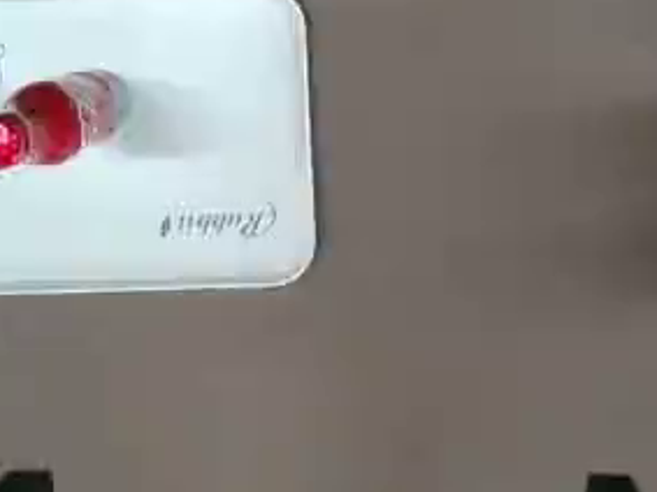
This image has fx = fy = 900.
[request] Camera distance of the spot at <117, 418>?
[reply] 71.9 cm.
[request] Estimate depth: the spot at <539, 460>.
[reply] 71.5 cm.
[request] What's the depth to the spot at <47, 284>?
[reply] 69.1 cm.
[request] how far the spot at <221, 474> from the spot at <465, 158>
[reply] 31.4 cm.
